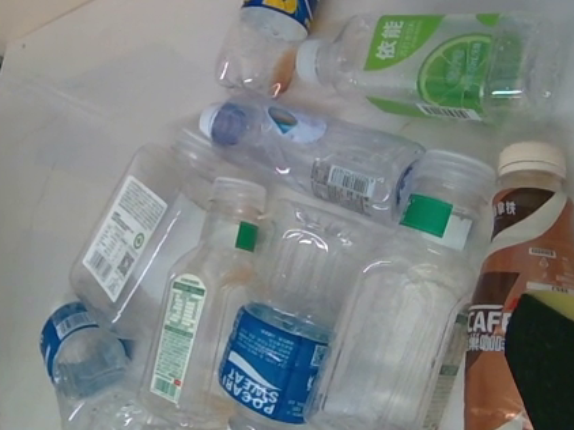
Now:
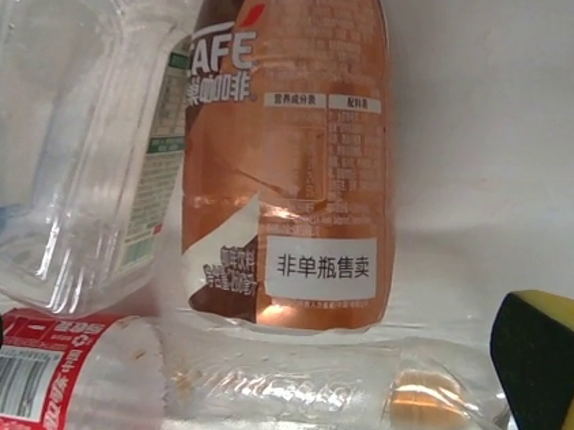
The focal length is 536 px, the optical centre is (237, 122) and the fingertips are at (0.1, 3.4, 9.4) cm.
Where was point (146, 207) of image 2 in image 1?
[432, 411]
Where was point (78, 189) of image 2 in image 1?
[395, 391]
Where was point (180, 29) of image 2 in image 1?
[463, 300]
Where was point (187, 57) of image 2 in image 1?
[466, 318]
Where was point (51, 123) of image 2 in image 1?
[381, 346]
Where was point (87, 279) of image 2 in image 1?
out of view
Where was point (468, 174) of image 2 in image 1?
out of view
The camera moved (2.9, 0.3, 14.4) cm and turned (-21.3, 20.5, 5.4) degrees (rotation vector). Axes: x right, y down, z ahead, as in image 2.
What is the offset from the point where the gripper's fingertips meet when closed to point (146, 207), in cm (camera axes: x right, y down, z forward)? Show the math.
In image 1: (432, 411)
Lens distortion: small
Without the rotation = (432, 411) rotated by (21.3, -20.5, -5.4) degrees = (234, 170)
Parallax in x = 234 − 146 = 88 px
Pixels from centre = 234 − 237 = -3 px
Depth = (focal length × move right − pixels from centre × move ahead) ÷ parallax = (536 × 2.9 − (-3) × 14.4) ÷ 88 = (1554.4 − (-43.2)) ÷ 88 = 1597.6 ÷ 88 = 18.2 cm
Right of the camera = (x − centre x) × depth ÷ focal length = (146 − 237) × 18.2 ÷ 536 = -3.1 cm
Down from the camera = (y − centre y) × depth ÷ focal length = (207 − 122) × 18.2 ÷ 536 = 2.9 cm
Offset = (right, down, depth) − fingertips = (-3.1, 2.9, 18.2) − (0.1, 3.4, 9.4) = (-3.2, -0.5, 8.8) cm
Between the fingers? no
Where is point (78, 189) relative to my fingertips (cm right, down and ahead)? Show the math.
In image 1: (395, 391)
Lens distortion: small
Without the rotation = (395, 391) rotated by (21.3, -20.5, -5.4) degrees = (204, 160)
Parallax in x = 204 − 78 = 126 px
Pixels from centre = 204 − 237 = -33 px
Depth = (focal length × move right − pixels from centre × move ahead) ÷ parallax = (536 × 2.9 − (-33) × 14.4) ÷ 126 = (1554.4 − (-475.2)) ÷ 126 = 2029.6 ÷ 126 = 16.1 cm
Right of the camera = (x − centre x) × depth ÷ focal length = (78 − 237) × 16.1 ÷ 536 = -4.8 cm
Down from the camera = (y − centre y) × depth ÷ focal length = (189 − 122) × 16.1 ÷ 536 = 2.0 cm
Offset = (right, down, depth) − fingertips = (-4.8, 2.0, 16.1) − (0.1, 3.4, 9.4) = (-4.9, -1.4, 6.7) cm
Between the fingers? no
